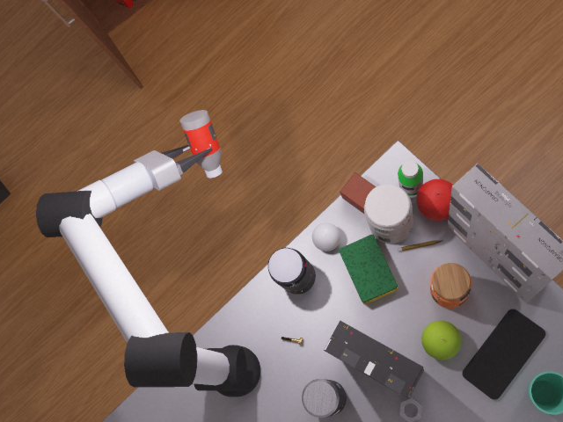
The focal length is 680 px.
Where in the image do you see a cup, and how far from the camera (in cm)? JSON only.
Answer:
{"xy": [552, 393], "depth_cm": 122.8}

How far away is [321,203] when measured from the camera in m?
2.297

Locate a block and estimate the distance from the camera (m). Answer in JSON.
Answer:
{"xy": [356, 191], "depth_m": 1.347}

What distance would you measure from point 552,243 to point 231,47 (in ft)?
5.676

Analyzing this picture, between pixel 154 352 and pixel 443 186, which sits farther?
pixel 443 186

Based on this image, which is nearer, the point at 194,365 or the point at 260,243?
the point at 194,365

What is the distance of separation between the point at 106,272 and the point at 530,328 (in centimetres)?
76.4

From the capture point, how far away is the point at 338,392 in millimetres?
1193

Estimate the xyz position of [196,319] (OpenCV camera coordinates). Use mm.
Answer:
(-284, 364, 2284)

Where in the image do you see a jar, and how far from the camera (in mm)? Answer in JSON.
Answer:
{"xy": [291, 271], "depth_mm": 1249}

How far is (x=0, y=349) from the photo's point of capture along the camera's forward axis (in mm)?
2402

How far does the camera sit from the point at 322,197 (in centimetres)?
230.2

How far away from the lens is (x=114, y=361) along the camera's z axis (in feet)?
7.562

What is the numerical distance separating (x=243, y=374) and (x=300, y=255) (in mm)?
241

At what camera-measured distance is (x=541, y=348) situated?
125.4 cm

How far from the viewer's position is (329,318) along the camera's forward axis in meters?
1.345

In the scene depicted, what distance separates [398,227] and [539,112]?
1217mm

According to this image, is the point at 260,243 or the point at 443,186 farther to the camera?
the point at 260,243

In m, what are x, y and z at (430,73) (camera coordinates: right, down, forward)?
(0.506, -0.468, 2.335)

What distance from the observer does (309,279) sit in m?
1.308
